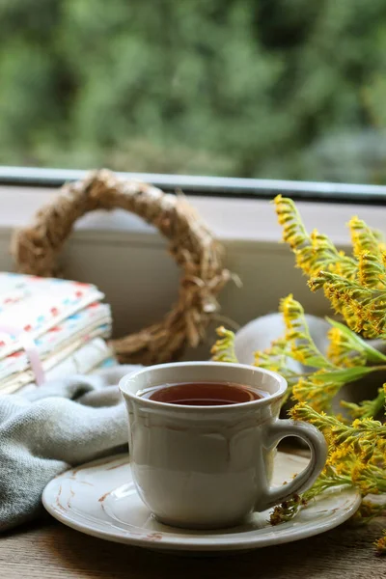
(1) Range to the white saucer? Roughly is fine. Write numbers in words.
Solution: Six hundred seventeen millimetres
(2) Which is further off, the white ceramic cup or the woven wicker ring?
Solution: The woven wicker ring
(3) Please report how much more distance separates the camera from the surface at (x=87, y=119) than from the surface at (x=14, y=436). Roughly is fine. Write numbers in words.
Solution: Four hundred fifty millimetres
